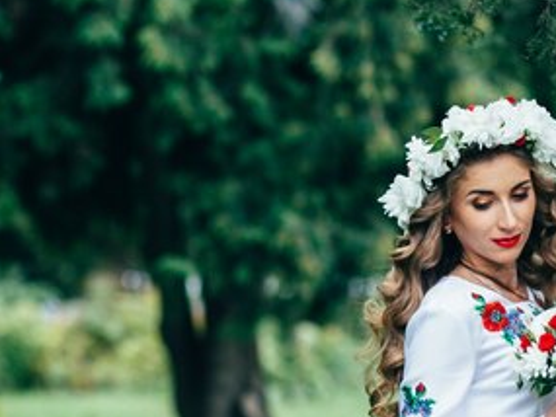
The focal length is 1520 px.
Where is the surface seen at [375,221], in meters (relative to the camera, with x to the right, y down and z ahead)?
(0.65, 0.08, 10.22)

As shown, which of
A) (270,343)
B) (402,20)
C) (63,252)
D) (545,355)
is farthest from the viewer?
(270,343)

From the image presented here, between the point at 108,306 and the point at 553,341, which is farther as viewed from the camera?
the point at 108,306

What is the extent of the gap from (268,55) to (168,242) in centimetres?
156

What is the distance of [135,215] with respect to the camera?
1119cm

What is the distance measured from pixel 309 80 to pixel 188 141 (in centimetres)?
91

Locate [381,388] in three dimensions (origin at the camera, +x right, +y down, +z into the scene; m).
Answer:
(0.27, 0.47, 3.99)

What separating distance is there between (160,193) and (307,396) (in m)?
8.98

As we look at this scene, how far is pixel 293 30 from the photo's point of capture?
10.1 m

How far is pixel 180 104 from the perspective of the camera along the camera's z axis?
9.27 metres

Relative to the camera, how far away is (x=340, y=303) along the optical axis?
1049cm

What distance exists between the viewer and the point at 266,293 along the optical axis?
10.5 meters

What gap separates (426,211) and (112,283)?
19945 millimetres

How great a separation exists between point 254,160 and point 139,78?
95cm

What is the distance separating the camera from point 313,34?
32.1 ft

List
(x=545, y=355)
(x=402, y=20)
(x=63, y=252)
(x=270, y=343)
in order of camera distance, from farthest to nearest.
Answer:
1. (x=270, y=343)
2. (x=63, y=252)
3. (x=402, y=20)
4. (x=545, y=355)

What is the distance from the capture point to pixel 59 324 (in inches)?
821

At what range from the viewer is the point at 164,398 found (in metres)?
19.5

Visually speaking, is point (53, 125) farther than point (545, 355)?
Yes

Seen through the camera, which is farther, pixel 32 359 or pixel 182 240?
pixel 32 359

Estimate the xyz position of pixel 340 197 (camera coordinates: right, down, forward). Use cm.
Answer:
(41, -7, 1009)

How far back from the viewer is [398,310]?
12.8 ft

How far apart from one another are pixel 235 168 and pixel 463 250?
5955 millimetres
